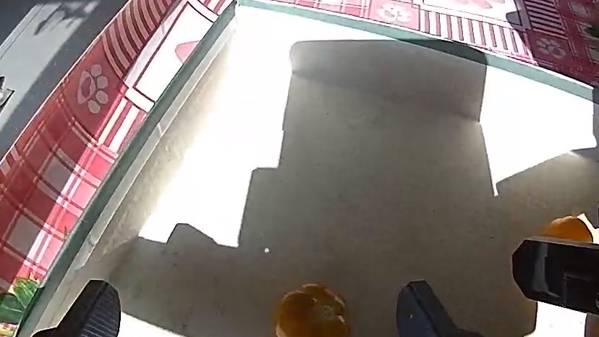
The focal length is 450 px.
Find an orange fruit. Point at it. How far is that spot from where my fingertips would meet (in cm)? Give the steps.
Where the fingertips would meet: pixel (256, 284), depth ≈ 13.1 cm
Orange fruit: pixel (311, 322), depth ≈ 12.0 cm
Ahead = object depth - fingertip depth = 12.0 - 13.1 = -1.1 cm
Right of the fingertips ≈ 1.5 cm
Down from the fingertips ≈ 0.9 cm
Distance = √(ahead² + right² + down²) = √((-1.1)² + 1.5² + 0.9²) = 2.1 cm
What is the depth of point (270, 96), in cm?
19.1
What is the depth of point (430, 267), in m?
0.143
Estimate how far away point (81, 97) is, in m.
0.159
